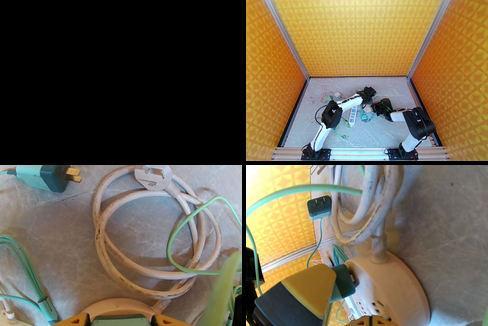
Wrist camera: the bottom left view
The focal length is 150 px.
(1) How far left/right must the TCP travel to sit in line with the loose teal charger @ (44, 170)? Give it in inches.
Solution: left 2.4
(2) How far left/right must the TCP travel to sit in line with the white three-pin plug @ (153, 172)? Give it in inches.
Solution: right 1.3
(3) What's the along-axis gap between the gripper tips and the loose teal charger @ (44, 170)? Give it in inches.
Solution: 2.0
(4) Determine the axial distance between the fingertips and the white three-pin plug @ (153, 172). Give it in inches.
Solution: 3.9
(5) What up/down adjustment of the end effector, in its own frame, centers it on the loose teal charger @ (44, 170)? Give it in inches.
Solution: up 3.7
